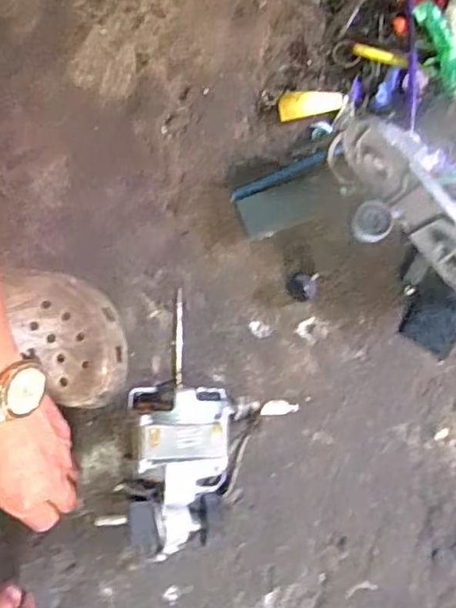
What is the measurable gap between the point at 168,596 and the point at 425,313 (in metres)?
0.338

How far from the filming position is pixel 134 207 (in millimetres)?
578

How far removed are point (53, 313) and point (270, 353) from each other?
0.202 metres

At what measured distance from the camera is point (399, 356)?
55.2 centimetres

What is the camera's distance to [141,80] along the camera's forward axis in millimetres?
590

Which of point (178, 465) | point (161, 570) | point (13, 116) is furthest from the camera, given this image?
point (13, 116)

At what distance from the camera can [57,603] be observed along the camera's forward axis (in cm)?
53.4

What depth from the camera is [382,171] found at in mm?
520

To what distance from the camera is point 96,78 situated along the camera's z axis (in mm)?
592

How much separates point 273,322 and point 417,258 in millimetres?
149

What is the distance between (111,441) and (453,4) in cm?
51.7

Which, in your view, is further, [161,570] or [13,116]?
[13,116]

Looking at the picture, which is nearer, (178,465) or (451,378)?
(178,465)

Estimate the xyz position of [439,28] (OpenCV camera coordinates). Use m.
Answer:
(0.202, -0.262, 0.535)

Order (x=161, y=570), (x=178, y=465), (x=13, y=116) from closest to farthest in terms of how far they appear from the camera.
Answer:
(x=178, y=465) → (x=161, y=570) → (x=13, y=116)

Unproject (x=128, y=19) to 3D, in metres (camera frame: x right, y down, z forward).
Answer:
(-0.107, -0.304, 0.599)

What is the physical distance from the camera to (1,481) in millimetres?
450

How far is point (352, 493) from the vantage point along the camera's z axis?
54.0 cm

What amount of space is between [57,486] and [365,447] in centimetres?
26.7

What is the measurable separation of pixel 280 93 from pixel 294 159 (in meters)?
0.073

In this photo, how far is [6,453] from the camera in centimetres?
44.9

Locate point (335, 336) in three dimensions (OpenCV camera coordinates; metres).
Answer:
(0.101, 0.029, 0.560)
